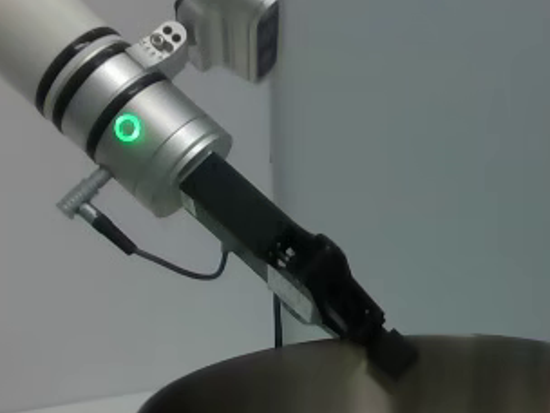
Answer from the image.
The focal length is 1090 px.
Comparing how far the spot at x=266, y=319 and the spot at x=469, y=363 are from the camera, the farther is the spot at x=266, y=319.
Taking depth into account, the spot at x=534, y=243 and the spot at x=266, y=319 are 33.4 centimeters apart.
Measured from the camera, the spot at x=543, y=171 is 75.6 centimeters away.
Relative to the camera, the spot at x=109, y=96 sits at a depth of 53.3 centimeters.
The camera is separated from the spot at x=53, y=142 by 90.7 centimeters.
